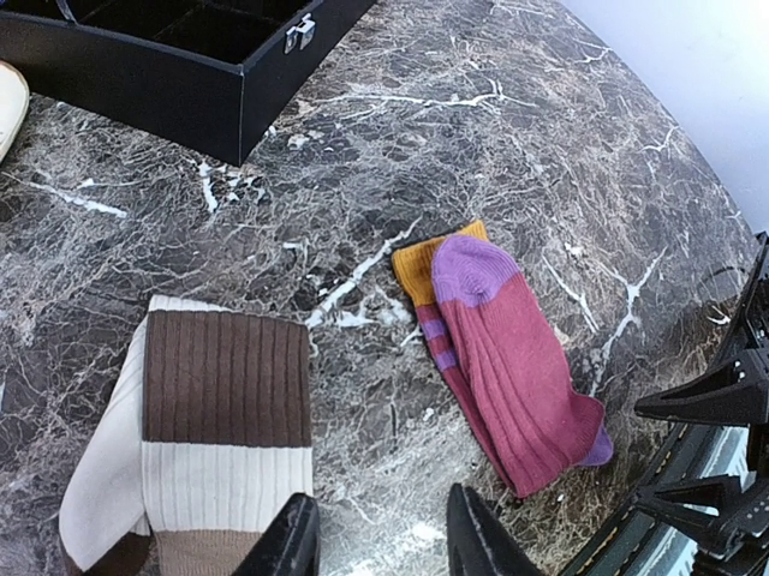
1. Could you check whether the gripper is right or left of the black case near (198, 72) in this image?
right
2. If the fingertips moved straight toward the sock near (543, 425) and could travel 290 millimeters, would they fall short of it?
no
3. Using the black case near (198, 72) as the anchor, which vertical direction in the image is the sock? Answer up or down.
down
